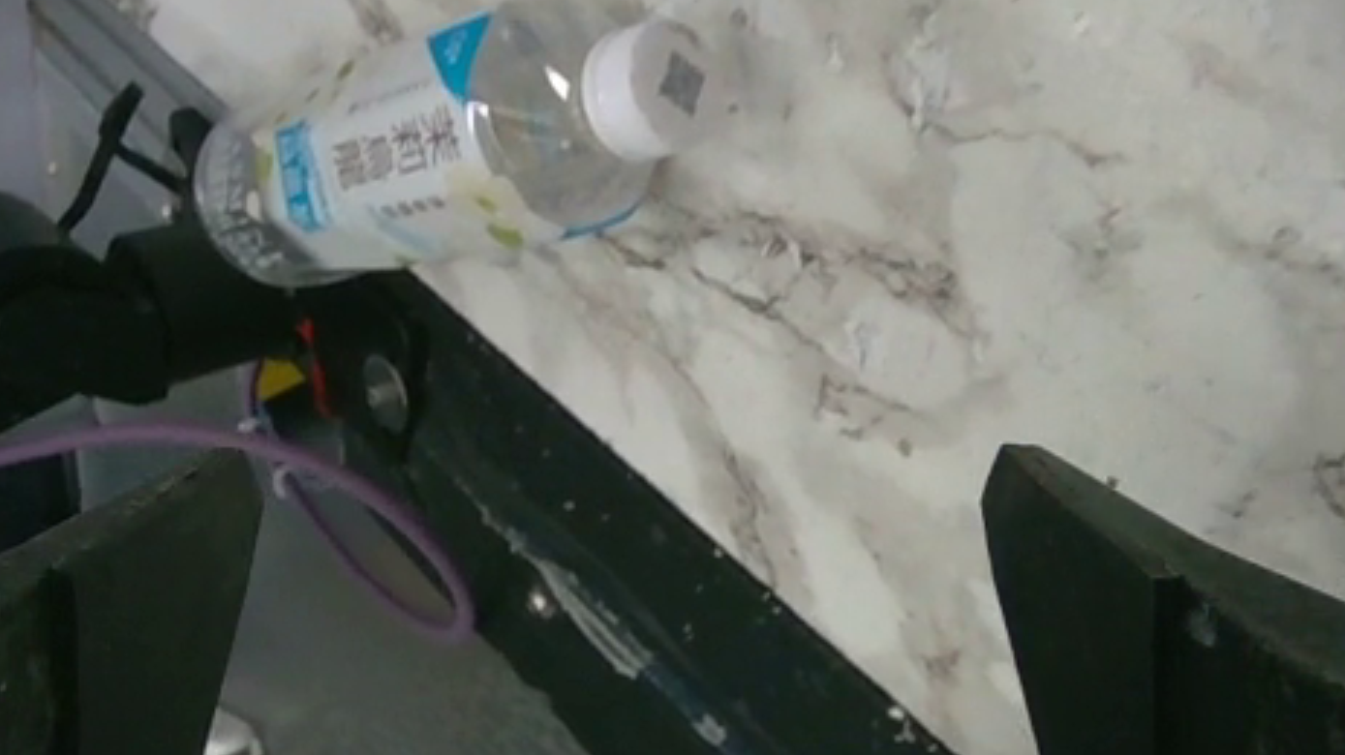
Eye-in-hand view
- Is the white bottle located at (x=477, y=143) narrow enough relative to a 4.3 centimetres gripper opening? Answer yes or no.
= No.
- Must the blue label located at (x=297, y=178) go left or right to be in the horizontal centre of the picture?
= right
